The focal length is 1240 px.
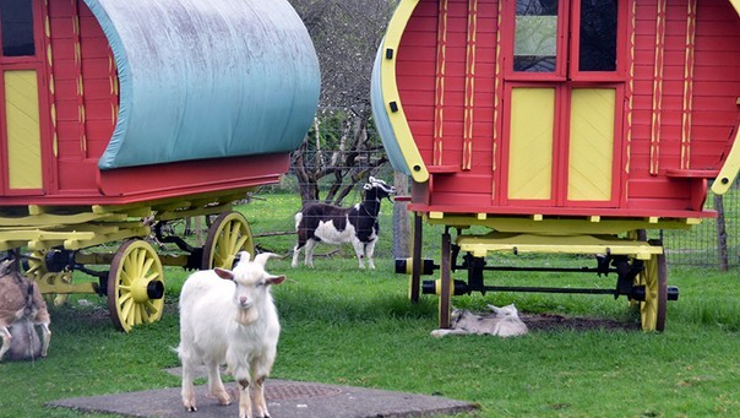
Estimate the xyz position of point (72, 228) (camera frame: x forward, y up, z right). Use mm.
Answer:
(11629, -186, -2823)

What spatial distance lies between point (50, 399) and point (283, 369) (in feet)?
6.90

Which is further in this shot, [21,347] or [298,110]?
[298,110]

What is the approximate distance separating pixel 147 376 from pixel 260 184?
15.6 ft

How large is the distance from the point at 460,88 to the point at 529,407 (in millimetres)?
3659

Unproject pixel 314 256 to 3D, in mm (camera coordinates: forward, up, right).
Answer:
(18353, -710, -829)

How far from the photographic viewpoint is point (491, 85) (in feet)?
37.4

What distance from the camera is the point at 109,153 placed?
10729 millimetres

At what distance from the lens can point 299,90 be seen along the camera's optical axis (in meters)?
14.4

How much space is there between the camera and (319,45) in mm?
21686

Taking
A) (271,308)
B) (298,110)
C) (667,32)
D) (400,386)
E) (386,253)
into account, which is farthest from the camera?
(386,253)

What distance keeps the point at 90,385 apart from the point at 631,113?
5.41m

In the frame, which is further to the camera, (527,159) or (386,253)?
(386,253)

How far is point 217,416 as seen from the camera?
8132mm

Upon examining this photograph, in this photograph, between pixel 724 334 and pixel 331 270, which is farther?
pixel 331 270

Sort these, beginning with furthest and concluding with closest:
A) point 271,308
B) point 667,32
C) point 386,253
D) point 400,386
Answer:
1. point 386,253
2. point 667,32
3. point 400,386
4. point 271,308

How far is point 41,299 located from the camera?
34.4 feet

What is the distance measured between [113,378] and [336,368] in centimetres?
183

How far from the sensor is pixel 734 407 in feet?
27.7

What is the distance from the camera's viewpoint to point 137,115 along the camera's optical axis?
10759mm

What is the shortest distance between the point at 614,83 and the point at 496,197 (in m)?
1.47

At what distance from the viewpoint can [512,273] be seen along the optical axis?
53.3ft

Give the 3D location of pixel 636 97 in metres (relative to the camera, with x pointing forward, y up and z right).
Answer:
(11.37, 1.01, 2.42)
